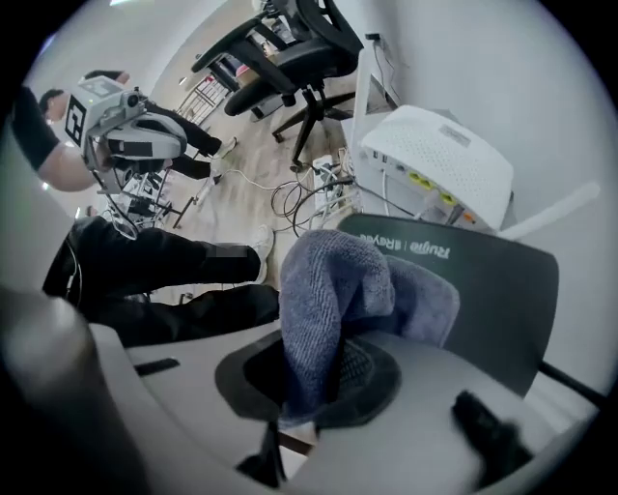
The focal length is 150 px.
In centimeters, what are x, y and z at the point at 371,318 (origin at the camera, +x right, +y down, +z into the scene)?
(3.6, 4.4, 7.9)

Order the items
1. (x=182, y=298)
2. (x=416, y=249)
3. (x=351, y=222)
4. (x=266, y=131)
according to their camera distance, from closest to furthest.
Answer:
(x=416, y=249) < (x=351, y=222) < (x=182, y=298) < (x=266, y=131)

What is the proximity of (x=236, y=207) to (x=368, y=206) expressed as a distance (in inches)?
37.86

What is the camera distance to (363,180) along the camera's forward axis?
0.176 meters

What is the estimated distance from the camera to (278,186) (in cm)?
79.6

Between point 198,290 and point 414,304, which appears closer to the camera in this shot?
point 414,304

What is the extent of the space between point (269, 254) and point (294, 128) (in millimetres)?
924

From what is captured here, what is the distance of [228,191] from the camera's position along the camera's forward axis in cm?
98.9

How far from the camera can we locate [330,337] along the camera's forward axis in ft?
0.204

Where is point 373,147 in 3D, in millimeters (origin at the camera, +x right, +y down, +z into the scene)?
(72, -115, 144)

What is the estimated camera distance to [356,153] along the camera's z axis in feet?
0.617

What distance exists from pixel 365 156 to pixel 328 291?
0.653 feet

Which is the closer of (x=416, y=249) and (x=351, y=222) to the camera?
(x=416, y=249)

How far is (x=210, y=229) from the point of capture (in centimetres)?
96.9

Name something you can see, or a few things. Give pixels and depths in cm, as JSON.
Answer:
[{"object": "cloth", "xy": [339, 285], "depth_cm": 7.4}]

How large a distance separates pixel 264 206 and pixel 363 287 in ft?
2.706

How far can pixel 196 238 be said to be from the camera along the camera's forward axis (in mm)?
1034

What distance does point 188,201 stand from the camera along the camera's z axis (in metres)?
1.131
